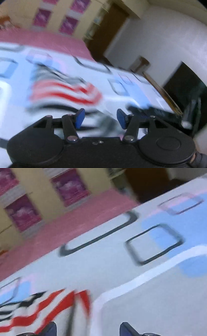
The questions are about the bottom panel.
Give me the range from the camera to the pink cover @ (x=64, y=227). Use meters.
1.553 m
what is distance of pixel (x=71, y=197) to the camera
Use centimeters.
245.0 cm
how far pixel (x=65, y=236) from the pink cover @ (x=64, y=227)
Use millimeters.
228 mm
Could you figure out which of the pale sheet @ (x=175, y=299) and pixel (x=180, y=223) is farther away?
Pixel (x=180, y=223)
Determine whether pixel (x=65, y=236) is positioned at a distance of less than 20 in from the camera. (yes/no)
No
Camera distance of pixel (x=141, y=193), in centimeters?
303.7 cm
